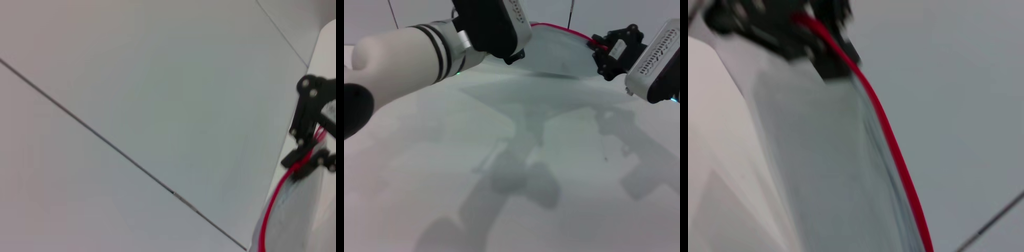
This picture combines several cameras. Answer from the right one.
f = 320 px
1. Depth reading at the point at (991,25) in centimeters? Reply in plain English.
Approximately 36.3 centimeters.
2. What depth would a depth sensor at the camera report for the point at (903,109) in centimeters? Reply in plain English.
Approximately 37.4 centimeters.
3. What's the range from the camera to the point at (1005,117) in centimeters? Reply in plain English.
33.7 centimeters, roughly.
4. Based on this photo, what's the distance between the point at (991,25) and the point at (1005,117) in centimeters? Reply in plain English.
I'd say 10.8 centimeters.
5. Based on this photo, what's the distance between the point at (903,109) and the point at (982,217) in centimeters? Reply in plain English.
approx 14.3 centimeters
